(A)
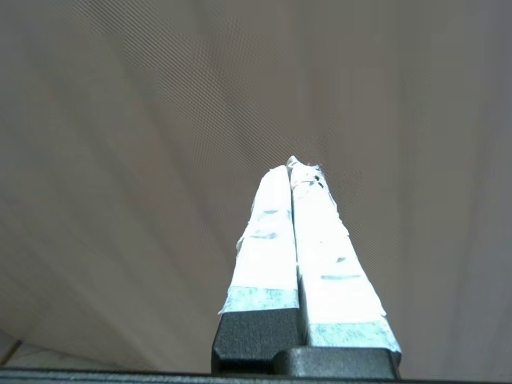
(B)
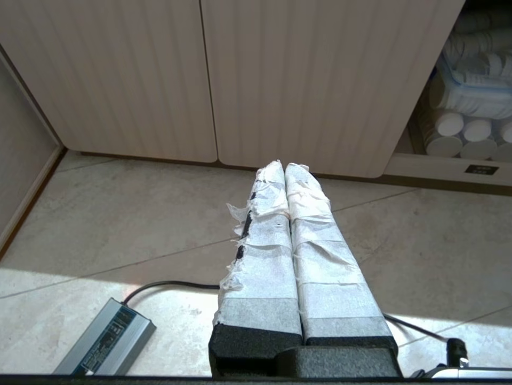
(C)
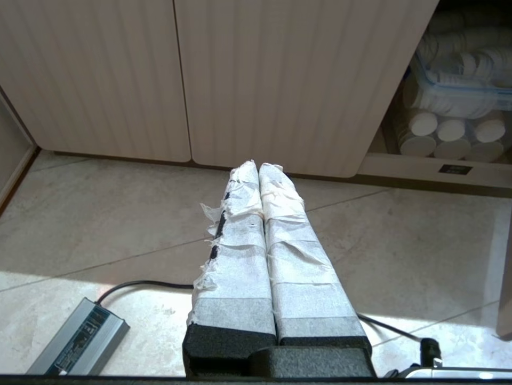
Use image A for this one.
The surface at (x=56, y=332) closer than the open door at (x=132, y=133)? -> No
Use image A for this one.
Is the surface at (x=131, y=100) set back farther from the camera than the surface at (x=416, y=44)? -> Yes
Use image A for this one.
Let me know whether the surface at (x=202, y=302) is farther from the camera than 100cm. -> No
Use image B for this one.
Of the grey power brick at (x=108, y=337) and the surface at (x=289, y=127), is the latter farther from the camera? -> Yes
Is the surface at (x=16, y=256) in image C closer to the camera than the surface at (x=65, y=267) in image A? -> No
